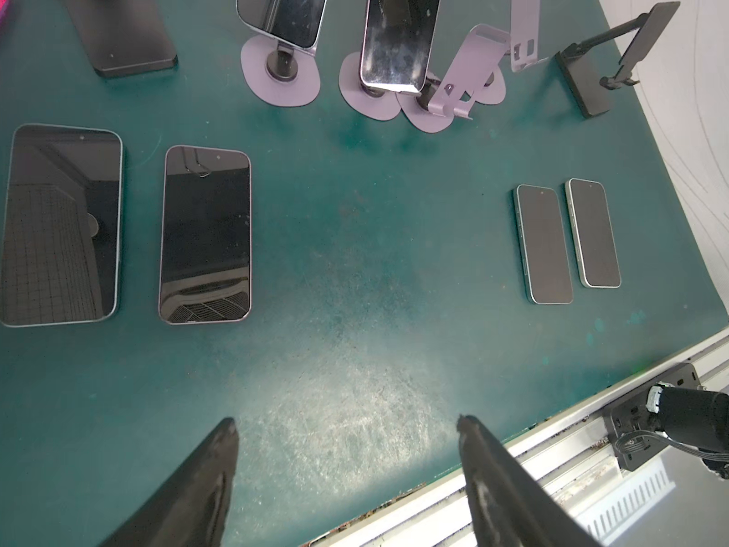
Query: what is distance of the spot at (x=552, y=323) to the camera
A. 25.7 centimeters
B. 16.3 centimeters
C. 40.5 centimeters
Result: C
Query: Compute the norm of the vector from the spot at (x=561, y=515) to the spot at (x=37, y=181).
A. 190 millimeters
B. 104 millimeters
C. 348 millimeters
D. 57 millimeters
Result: C
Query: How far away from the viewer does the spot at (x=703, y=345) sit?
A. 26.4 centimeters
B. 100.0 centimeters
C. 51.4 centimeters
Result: C
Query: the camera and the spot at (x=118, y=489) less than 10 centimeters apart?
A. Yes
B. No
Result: B
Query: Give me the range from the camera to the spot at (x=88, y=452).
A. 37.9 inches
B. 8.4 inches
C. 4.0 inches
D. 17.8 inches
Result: B
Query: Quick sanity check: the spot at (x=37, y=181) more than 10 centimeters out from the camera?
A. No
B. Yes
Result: B
